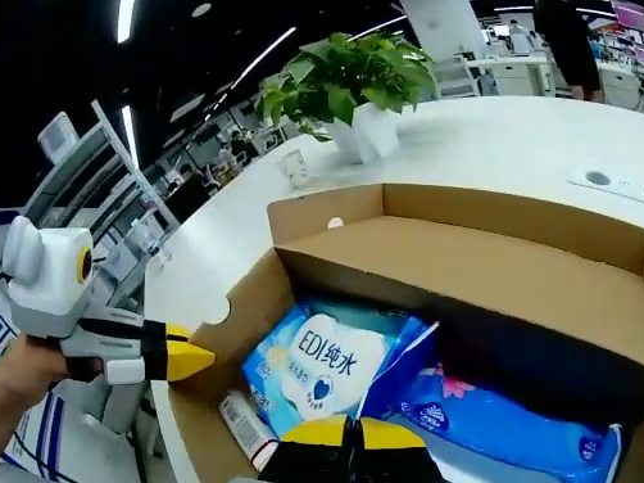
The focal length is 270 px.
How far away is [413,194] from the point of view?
0.940 ft

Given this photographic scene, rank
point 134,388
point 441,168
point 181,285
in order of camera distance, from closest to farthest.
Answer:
point 441,168, point 181,285, point 134,388

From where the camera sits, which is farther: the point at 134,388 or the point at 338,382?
the point at 134,388

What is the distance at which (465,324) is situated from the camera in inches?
4.32

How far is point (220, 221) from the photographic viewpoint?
86.7 centimetres

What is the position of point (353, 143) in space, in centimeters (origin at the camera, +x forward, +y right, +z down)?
(56.8, 6.4, -21.8)

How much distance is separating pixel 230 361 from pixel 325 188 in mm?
432

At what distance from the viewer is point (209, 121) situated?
5583 mm

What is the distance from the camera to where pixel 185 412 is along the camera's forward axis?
15.2cm

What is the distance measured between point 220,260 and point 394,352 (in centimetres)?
52.7

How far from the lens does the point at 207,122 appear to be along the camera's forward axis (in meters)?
5.56

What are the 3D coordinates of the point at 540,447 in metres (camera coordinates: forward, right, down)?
(0.063, 0.096, 0.087)

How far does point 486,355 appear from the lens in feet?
0.35

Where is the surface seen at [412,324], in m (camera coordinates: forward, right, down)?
(0.126, 0.045, 0.041)

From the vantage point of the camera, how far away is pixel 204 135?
5610 millimetres

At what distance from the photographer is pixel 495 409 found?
95mm

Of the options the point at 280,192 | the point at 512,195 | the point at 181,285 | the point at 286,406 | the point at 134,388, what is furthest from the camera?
the point at 134,388

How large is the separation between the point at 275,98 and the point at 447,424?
1.976 feet

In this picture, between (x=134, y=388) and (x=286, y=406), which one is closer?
(x=286, y=406)

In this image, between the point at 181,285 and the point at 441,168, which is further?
the point at 181,285

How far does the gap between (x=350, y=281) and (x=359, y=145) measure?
1.515ft

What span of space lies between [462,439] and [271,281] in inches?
7.67

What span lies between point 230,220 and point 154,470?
5.448 ft
